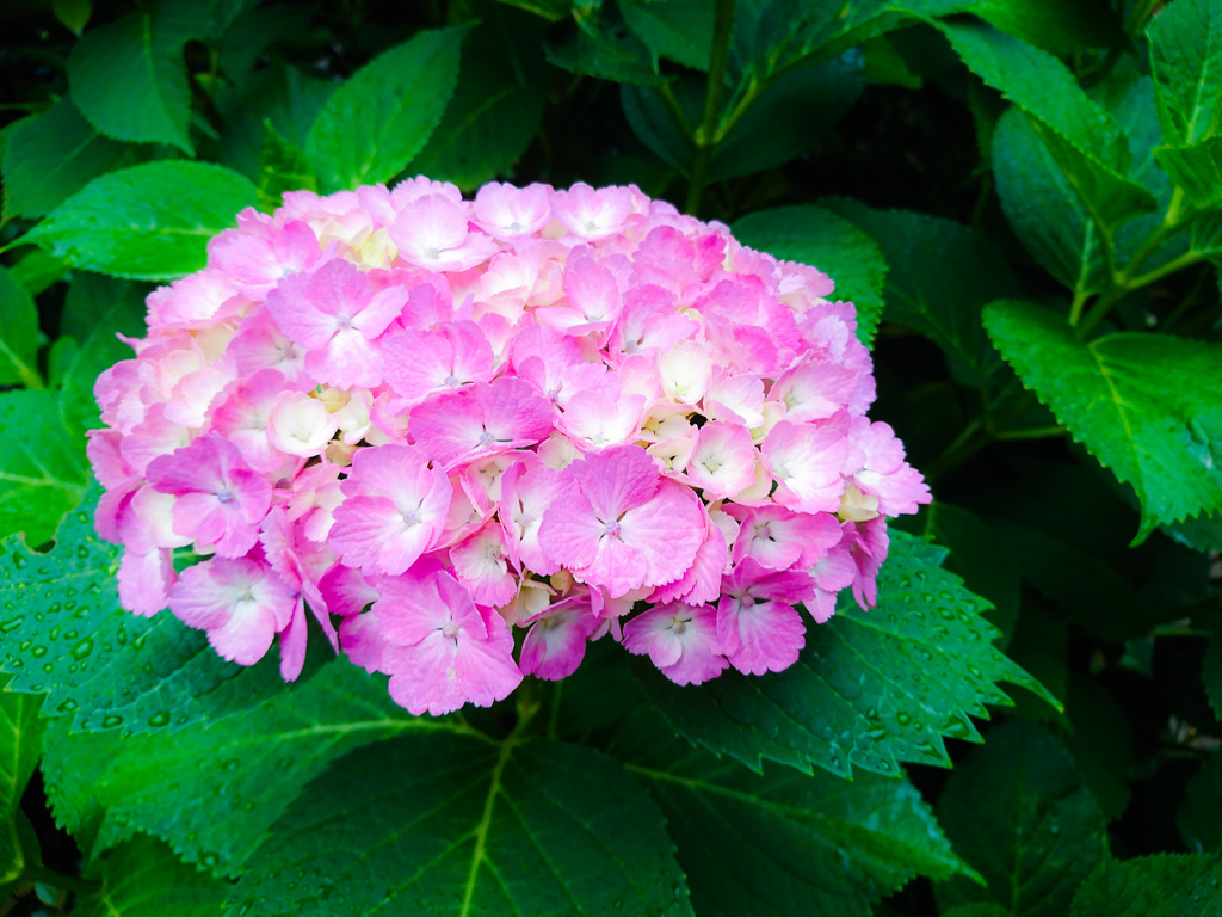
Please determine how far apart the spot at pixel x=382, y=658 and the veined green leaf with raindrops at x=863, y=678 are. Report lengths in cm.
About 10.1 cm apart.
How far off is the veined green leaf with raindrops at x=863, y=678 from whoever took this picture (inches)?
9.0 in from the camera.
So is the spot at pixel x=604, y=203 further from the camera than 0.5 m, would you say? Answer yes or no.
no
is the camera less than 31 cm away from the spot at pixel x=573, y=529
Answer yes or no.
yes
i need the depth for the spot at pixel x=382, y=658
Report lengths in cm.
Looks like 19.7 cm.
